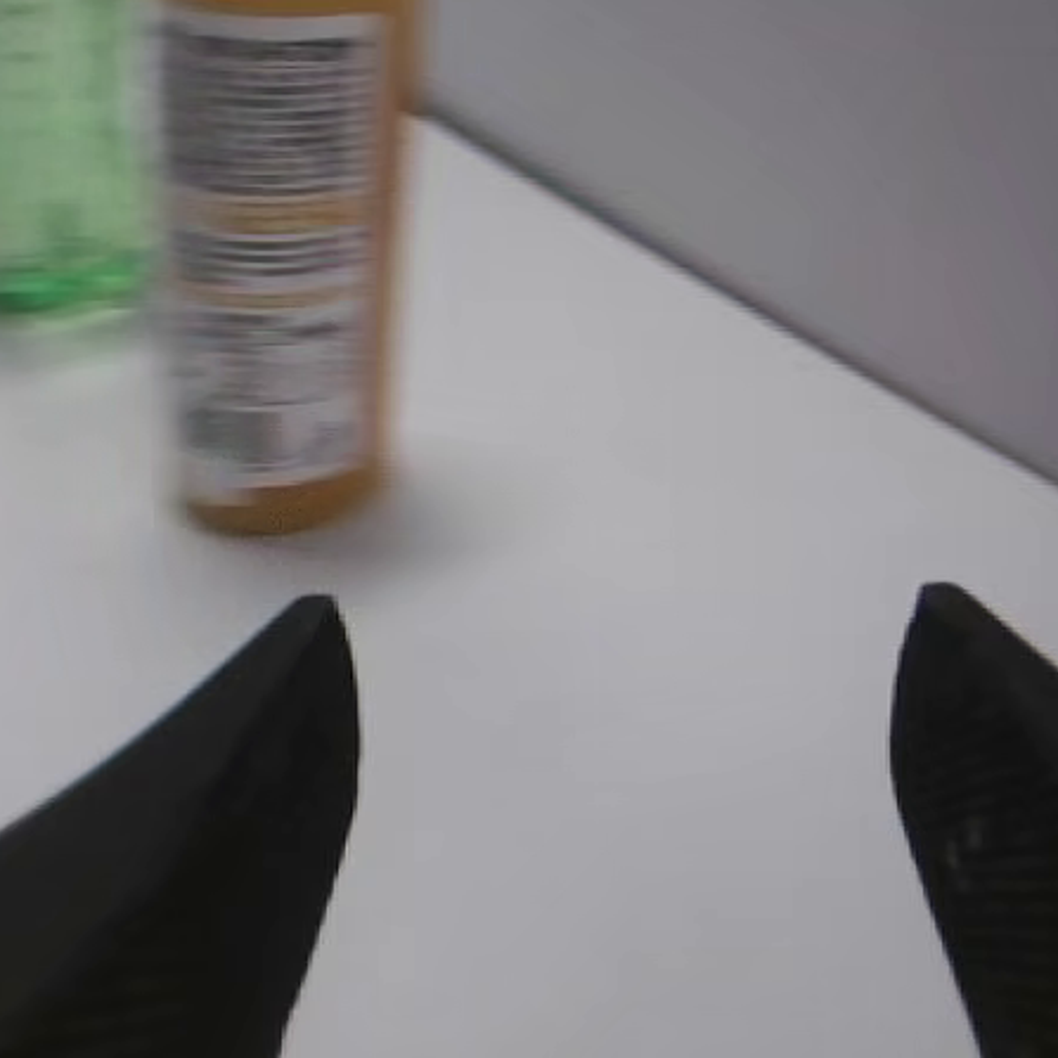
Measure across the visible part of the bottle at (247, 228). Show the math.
Real span ≈ 4.6 cm
Opposite edges: (166, 228), (394, 228)
Span in pixels = 394 - 166 = 228 px
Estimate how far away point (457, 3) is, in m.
0.451
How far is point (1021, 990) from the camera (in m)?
0.093
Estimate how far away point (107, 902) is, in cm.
6.9
